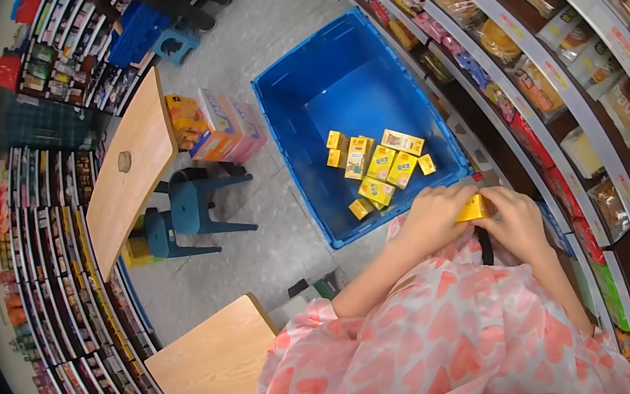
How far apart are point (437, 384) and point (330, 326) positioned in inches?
6.55

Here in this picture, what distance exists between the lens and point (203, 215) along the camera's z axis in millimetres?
1478

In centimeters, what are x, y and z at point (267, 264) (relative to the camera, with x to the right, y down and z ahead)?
(-34.4, 46.9, 186.5)

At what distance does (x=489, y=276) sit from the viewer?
25.3 cm

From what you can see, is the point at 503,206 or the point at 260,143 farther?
the point at 260,143

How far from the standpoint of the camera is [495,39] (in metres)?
0.488

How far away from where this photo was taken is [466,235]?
17.78 inches

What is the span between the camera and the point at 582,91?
0.875ft

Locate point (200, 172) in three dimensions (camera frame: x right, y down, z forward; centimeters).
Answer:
(-87.7, -16.8, 192.8)

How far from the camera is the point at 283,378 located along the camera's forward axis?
21.9 centimetres

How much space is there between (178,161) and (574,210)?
2.829 m

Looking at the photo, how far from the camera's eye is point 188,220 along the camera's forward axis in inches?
59.25

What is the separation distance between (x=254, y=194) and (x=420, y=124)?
4.353ft

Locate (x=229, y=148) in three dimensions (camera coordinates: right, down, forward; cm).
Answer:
(-54.3, -29.3, 163.9)

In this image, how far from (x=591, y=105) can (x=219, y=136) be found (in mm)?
1556

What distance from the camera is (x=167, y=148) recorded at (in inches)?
43.68

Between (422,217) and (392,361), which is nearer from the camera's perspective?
(392,361)

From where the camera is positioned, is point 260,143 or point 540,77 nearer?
point 540,77

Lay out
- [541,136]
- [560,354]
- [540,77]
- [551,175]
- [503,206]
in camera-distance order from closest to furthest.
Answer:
[560,354] < [503,206] < [540,77] < [541,136] < [551,175]

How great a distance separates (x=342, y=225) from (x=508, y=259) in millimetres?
514

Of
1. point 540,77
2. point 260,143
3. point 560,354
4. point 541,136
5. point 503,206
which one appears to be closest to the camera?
point 560,354

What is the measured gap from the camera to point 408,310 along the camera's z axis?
24.5 cm

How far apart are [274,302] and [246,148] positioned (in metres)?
1.060
